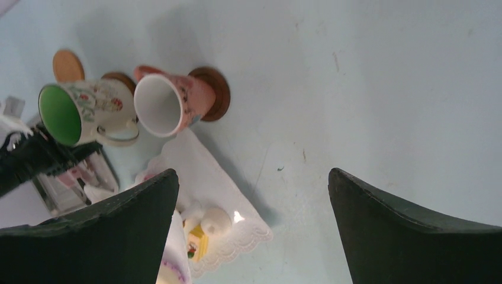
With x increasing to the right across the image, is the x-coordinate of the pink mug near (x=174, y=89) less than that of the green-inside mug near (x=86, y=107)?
no

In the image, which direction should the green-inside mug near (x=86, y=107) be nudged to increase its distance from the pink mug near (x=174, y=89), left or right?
left

